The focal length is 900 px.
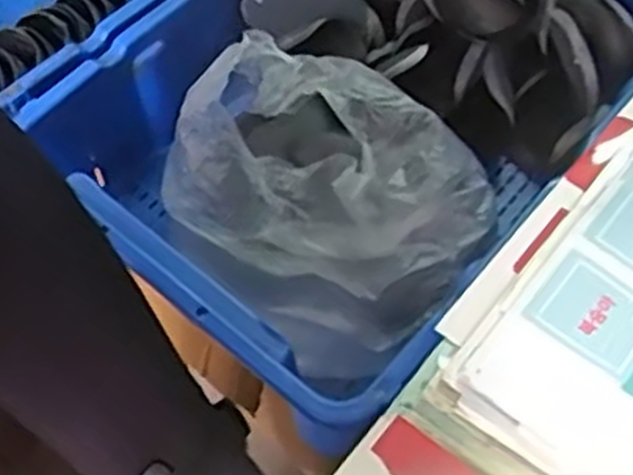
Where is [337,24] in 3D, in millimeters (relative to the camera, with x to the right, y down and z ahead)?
(23, -232, 967)

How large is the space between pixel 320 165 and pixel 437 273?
150 mm

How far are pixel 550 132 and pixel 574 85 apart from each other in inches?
2.25

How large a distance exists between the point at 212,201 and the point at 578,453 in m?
0.363

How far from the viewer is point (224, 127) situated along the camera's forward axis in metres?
0.778

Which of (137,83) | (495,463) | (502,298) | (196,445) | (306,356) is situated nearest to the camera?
(196,445)

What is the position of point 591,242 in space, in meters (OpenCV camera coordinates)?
(0.221, 0.003, 0.737)

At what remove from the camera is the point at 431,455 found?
649 millimetres

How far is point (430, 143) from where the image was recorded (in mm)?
836

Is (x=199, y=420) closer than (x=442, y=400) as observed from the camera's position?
Yes

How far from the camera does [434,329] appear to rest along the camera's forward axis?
71.2 cm

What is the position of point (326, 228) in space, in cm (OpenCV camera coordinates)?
(0.9, -1.0, 85.0)

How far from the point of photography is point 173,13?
0.947 metres

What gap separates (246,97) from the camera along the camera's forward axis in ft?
3.231

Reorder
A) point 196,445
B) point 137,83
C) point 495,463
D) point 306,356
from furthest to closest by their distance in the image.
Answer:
point 137,83, point 306,356, point 495,463, point 196,445

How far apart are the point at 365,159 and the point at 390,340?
16.9 centimetres

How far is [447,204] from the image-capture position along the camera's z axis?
33.21 inches

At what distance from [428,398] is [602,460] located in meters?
0.124

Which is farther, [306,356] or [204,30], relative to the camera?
[204,30]

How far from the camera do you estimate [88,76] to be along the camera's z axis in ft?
2.911

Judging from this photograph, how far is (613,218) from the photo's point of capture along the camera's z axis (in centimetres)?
75.0

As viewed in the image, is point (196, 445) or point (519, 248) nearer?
point (196, 445)

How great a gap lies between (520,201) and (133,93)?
17.23 inches
